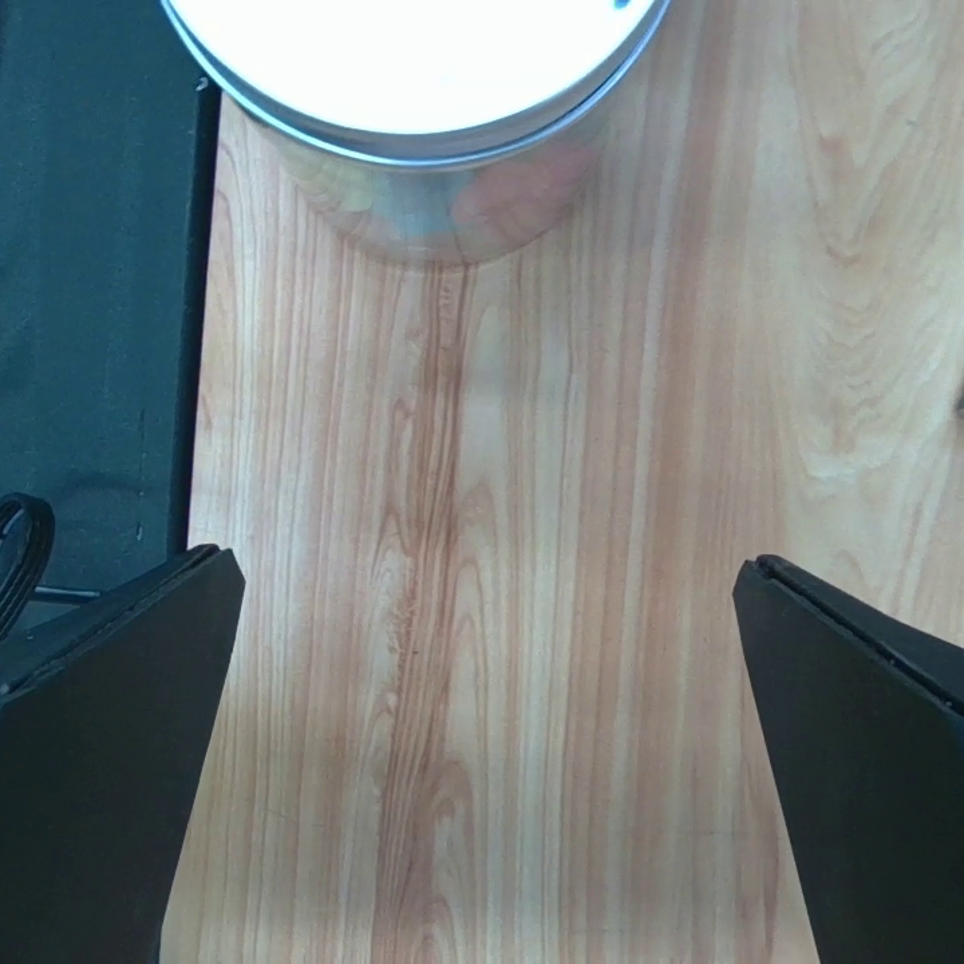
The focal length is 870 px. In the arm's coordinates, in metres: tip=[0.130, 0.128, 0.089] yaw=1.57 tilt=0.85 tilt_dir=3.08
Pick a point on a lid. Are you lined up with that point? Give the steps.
Lid: pixel (406, 78)
Where the gripper would land, going straight down: (468, 533)
Error right in the picture ~ -0.011 m
Error up in the picture ~ 0.070 m
Picture right, in the arm's axes = (cos(yaw), sin(yaw)) = (cos(1.57), sin(1.57)) = (0.001, 1.000)
Picture up, in the arm's axes = (-sin(yaw), cos(yaw)) = (-1.000, 0.001)
Move = error right * picture right + error up * picture up = -0.011 * (0.001, 1.000) + 0.070 * (-1.000, 0.001) = (-0.070, -0.011) m
Goal = tip + move = (0.130, 0.128) + (-0.070, -0.011) = (0.060, 0.117) m
Length of the move = sqrt((-0.070)**2 + (-0.011)**2) = 0.071 m
Lined up (within 0.02 m)? 0.071 >= 0.02, so no
